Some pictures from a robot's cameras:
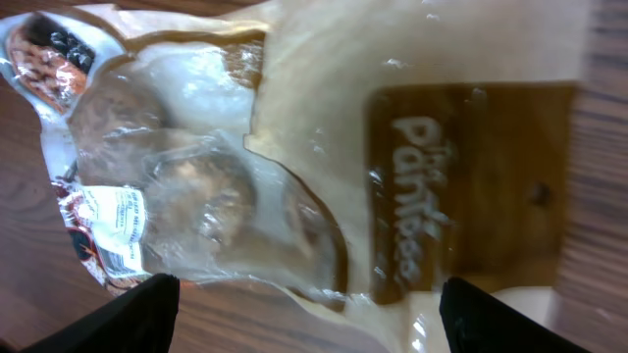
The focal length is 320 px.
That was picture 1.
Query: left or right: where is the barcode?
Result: left
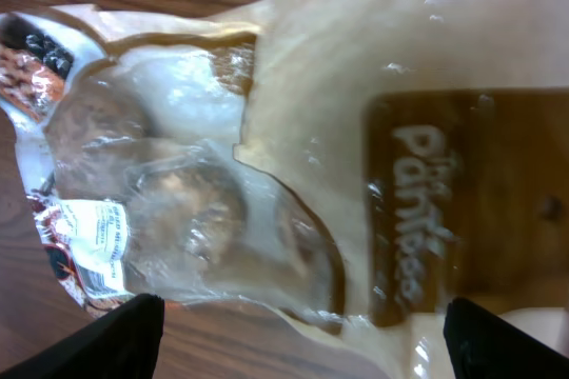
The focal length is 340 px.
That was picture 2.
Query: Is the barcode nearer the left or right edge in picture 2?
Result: left
